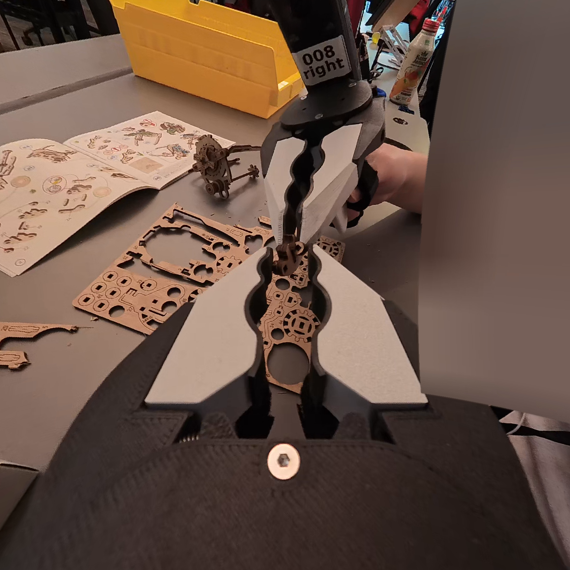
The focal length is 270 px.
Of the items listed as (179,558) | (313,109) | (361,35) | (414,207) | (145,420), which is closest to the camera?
(179,558)

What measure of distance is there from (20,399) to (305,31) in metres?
0.295

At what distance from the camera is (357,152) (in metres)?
0.164

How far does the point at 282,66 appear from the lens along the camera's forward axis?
55.5 cm

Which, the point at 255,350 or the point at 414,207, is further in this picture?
the point at 414,207

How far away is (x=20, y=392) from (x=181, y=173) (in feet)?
0.826

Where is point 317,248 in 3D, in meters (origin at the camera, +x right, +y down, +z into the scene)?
(0.016, -0.018, 0.126)

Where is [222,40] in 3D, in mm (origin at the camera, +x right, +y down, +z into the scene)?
(-92, -369, 391)

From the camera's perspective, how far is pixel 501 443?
57mm

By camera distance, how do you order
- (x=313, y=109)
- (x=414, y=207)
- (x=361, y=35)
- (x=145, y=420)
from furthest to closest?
(x=361, y=35), (x=414, y=207), (x=313, y=109), (x=145, y=420)

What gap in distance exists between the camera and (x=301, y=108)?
0.212 metres

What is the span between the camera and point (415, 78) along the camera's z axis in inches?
27.95

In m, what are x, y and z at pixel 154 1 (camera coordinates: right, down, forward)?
(-0.236, -0.517, 0.474)

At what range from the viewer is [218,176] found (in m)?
0.298

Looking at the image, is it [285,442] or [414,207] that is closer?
[285,442]

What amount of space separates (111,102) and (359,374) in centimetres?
53.4

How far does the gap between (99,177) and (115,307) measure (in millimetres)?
151

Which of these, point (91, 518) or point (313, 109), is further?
point (313, 109)

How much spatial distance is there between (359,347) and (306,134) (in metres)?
0.184

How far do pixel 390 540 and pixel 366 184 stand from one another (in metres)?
0.202

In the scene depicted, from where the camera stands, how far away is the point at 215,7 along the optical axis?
0.525 meters

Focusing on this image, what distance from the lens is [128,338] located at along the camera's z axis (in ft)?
0.647

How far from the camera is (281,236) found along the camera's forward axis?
0.516ft
